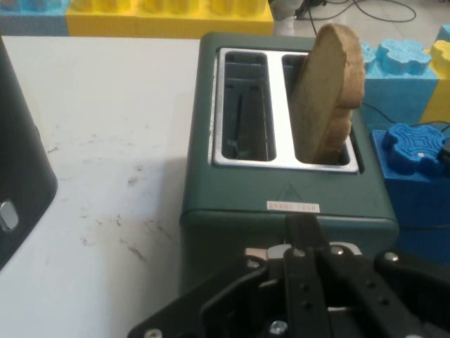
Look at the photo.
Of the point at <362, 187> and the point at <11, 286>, the point at <11, 286> is lower.
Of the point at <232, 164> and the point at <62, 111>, the point at <62, 111> is lower.
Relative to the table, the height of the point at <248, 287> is 9.1 inches.
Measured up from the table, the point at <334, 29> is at 8.3 inches.
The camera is 13.7 inches above the table.
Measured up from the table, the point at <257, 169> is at 6.3 inches.
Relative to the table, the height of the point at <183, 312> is 9.5 inches.
